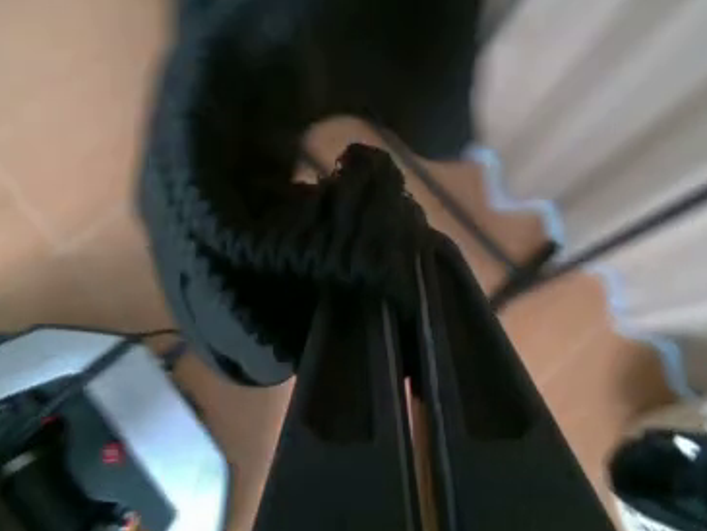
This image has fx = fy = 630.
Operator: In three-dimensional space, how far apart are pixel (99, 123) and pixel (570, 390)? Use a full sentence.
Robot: The distance from pixel (99, 123) to pixel (570, 390) is 1.14 m.
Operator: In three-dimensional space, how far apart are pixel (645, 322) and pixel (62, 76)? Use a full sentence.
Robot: The distance from pixel (645, 322) to pixel (62, 76) is 1.33 m.
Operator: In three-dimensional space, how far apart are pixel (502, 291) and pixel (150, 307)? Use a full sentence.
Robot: The distance from pixel (502, 291) to pixel (150, 307) is 0.73 m.
